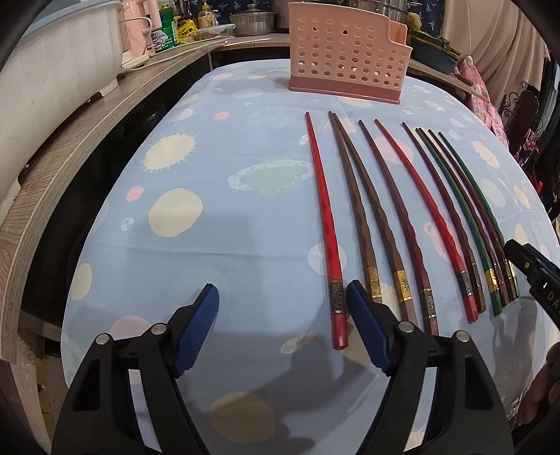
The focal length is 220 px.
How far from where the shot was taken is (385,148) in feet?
0.638

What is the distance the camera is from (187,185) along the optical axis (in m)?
0.170

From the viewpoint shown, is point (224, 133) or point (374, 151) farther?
point (224, 133)

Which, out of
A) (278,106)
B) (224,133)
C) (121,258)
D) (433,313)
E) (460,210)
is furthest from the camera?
(278,106)

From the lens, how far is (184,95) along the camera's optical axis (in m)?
0.303

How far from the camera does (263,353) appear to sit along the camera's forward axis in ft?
0.331

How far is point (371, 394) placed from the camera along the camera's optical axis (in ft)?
0.273

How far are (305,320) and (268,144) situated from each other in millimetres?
159

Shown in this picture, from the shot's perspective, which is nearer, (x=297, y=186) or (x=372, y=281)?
(x=372, y=281)

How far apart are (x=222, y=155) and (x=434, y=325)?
0.218m

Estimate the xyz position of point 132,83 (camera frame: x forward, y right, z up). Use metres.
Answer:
(0.219, -0.232, 0.224)

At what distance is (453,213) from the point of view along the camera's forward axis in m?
0.144

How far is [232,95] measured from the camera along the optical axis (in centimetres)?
27.6

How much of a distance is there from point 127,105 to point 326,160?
0.236 m

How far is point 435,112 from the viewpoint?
27.0cm

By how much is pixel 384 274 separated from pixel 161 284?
145 millimetres

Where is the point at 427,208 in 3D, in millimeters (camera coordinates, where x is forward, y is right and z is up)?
(152, 125, 16)

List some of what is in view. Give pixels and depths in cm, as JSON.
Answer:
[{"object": "table", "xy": [245, 217], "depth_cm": 15.0}, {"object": "pink perforated plastic utensil holder", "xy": [347, 53], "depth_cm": 21.6}]
